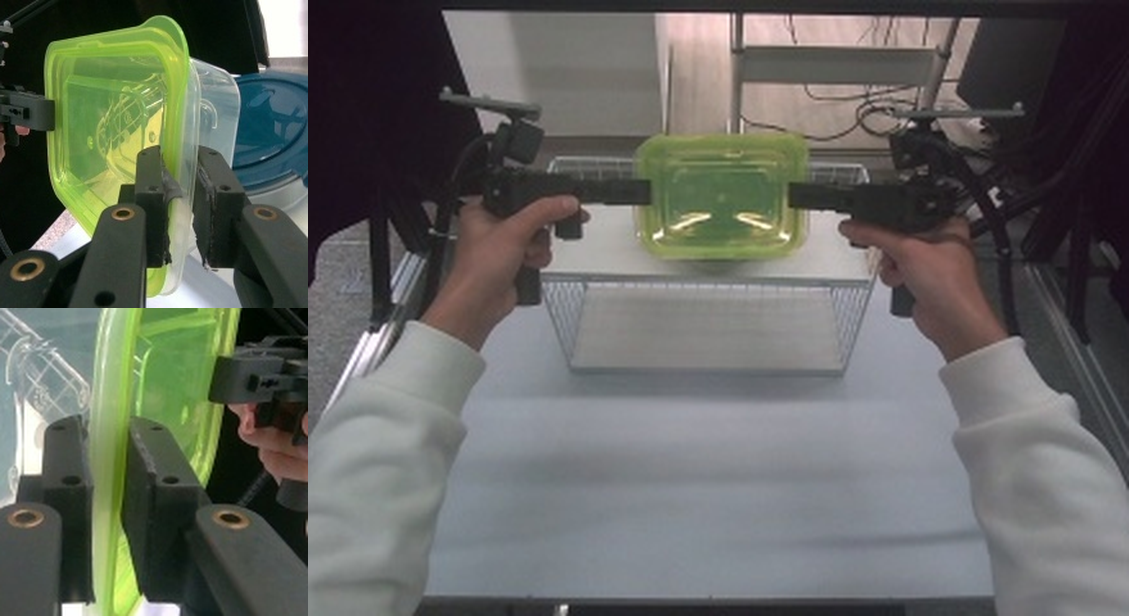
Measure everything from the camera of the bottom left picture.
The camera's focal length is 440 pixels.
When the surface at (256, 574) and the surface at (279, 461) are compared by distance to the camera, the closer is the surface at (256, 574).
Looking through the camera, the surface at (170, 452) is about 9.7 cm away.
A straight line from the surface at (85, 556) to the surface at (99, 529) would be 2.7 cm long.
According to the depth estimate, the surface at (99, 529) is 10.9 cm from the camera.
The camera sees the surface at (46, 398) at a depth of 14.4 cm.
